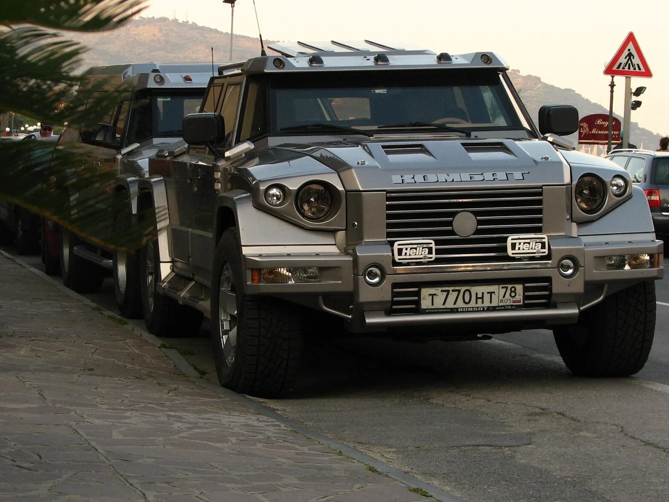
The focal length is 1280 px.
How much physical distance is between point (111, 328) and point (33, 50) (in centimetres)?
661

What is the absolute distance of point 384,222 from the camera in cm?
722

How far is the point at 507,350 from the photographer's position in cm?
982

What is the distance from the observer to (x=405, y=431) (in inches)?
265

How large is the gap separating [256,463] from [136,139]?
741 centimetres

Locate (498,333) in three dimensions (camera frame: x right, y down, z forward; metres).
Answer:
(0.97, 0.48, 7.57)

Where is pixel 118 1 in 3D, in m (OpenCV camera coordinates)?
(-0.68, -0.78, 4.04)

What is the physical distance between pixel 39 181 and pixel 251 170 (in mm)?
3172

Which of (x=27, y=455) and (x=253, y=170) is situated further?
(x=253, y=170)

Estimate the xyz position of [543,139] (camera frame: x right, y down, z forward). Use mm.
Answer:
(1378, -734, 8454)

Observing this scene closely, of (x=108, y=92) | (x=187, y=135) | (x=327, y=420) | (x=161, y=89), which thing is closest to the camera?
(x=108, y=92)

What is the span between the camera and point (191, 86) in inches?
495

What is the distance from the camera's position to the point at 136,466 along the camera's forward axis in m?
5.44

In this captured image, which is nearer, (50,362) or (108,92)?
(108,92)

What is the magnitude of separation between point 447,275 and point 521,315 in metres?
0.49

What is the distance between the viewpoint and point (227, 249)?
766 centimetres

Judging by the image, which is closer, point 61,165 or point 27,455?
point 61,165

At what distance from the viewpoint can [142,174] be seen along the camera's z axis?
1099cm

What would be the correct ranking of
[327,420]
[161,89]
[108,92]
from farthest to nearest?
[161,89] > [327,420] > [108,92]

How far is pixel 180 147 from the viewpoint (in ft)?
33.5

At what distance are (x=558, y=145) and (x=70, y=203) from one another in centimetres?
462

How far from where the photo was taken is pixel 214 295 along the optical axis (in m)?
8.05

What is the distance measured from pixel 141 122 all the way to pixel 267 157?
5065mm
